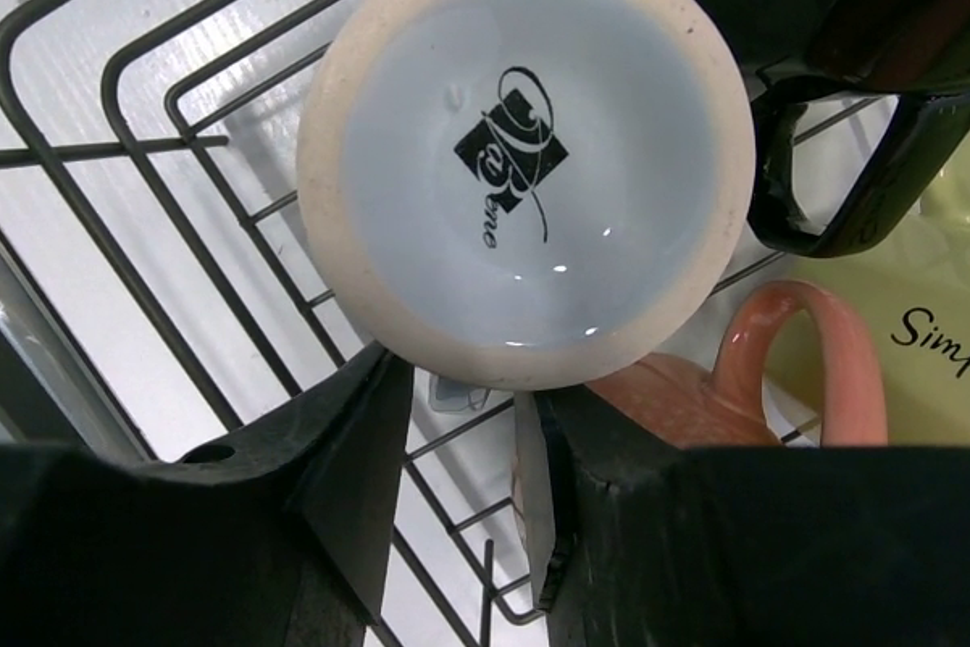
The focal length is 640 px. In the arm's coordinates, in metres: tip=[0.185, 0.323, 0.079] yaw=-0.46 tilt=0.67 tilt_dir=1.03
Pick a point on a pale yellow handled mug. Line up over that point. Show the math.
Pale yellow handled mug: at (917, 288)
Going straight down, the gripper lands at: (458, 276)
Gap right in the image: about 0.112 m
Gap up in the image: about 0.011 m
Image right, in the arm's axes = (cos(yaw), sin(yaw)) = (cos(-0.46), sin(-0.46)) = (0.896, -0.444)
Image up, in the arm's axes = (-sin(yaw), cos(yaw)) = (0.444, 0.896)
Move = gap right * image right + gap up * image up = 0.112 * (0.896, -0.444) + 0.011 * (0.444, 0.896) = (0.105, -0.040) m
Goal = tip + move = (0.185, 0.323) + (0.105, -0.040) = (0.290, 0.283) m
Distance to move = sqrt(0.105^2 + (-0.040)^2) = 0.112 m
Already lined up (within 0.02 m)? 0.112 >= 0.02, so no
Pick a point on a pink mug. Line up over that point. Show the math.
Pink mug: at (688, 405)
Going straight down, the gripper lands at: (458, 276)
Gap right in the image: about 0.062 m
Gap up in the image: about -0.025 m
Image right, in the arm's axes = (cos(yaw), sin(yaw)) = (cos(-0.46), sin(-0.46)) = (0.896, -0.444)
Image up, in the arm's axes = (-sin(yaw), cos(yaw)) = (0.444, 0.896)
Move = gap right * image right + gap up * image up = 0.062 * (0.896, -0.444) + (-0.025) * (0.444, 0.896) = (0.044, -0.050) m
Goal = tip + move = (0.185, 0.323) + (0.044, -0.050) = (0.229, 0.273) m
Distance to move = sqrt(0.044^2 + (-0.050)^2) = 0.067 m
Already lined up (within 0.02 m)? 0.067 >= 0.02, so no
